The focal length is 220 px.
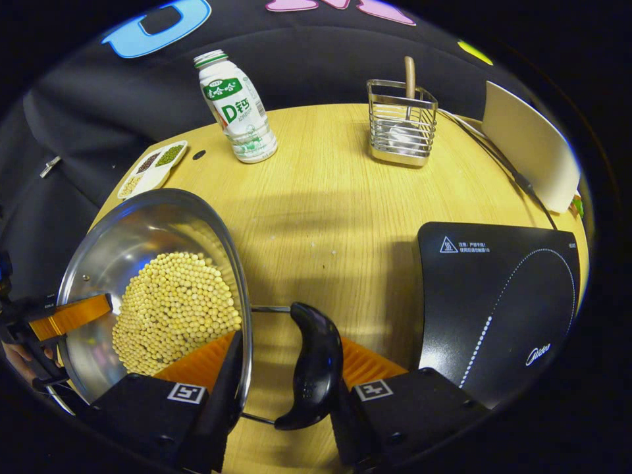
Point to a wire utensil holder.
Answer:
(402, 122)

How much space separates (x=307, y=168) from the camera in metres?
0.269

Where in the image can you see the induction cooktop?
[500, 296]

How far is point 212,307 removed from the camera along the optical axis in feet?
0.535

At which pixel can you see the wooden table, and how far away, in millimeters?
(328, 197), 234 millimeters

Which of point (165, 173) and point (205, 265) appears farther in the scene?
point (165, 173)

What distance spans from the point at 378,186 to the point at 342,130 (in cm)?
15.8

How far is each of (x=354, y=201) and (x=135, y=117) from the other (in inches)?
28.73

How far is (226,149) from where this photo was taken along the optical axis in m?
0.343

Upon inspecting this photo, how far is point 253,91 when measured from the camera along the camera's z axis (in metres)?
0.198

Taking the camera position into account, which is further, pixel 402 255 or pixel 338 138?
pixel 338 138

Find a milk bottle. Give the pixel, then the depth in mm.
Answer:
(236,105), 195 mm

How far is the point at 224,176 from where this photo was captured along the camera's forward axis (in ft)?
0.976

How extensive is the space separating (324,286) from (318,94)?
566 millimetres

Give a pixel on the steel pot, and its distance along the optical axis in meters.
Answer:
(137, 230), 0.166 meters

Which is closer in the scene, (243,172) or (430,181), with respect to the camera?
(430,181)

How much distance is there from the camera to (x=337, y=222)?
21.3 cm

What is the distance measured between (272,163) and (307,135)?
8.9cm

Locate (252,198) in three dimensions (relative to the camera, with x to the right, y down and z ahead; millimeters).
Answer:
(-80, -56, 255)

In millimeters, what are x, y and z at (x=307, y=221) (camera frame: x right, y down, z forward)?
(-9, -18, 219)

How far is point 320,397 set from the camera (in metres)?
0.067

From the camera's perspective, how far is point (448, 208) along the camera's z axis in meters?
0.200
